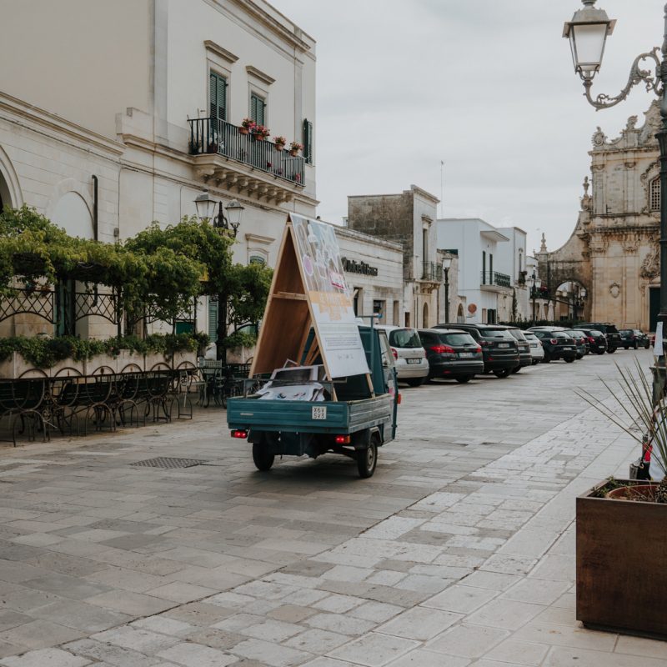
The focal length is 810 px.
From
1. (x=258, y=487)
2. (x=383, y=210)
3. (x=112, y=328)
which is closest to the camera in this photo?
(x=258, y=487)

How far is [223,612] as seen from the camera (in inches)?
194

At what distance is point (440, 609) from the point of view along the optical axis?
16.4 feet

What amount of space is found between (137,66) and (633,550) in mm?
19421

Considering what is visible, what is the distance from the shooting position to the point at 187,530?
22.3ft

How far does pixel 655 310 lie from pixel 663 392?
213 ft

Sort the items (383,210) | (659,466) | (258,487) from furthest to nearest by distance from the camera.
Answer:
(383,210) → (258,487) → (659,466)

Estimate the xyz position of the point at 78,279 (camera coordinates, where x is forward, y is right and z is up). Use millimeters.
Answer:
(13469, -4233, 894)

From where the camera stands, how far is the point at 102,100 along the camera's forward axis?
2066cm

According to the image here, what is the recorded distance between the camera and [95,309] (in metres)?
17.9

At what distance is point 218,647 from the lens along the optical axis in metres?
4.39

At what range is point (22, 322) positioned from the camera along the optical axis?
1548cm

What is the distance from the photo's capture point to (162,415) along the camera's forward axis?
51.1 feet

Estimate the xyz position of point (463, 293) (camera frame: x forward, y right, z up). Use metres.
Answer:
(62.69, 10.09, 3.13)

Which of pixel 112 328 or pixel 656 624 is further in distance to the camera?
pixel 112 328

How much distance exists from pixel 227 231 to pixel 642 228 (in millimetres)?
57670

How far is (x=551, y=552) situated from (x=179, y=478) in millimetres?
4467

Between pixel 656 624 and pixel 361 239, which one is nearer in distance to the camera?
pixel 656 624

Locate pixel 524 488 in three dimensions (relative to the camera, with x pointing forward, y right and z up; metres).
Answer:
(8.64, 2.04, -1.66)

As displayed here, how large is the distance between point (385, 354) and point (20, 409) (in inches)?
207

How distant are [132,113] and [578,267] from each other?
60.2m

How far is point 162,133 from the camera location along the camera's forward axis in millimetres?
20844
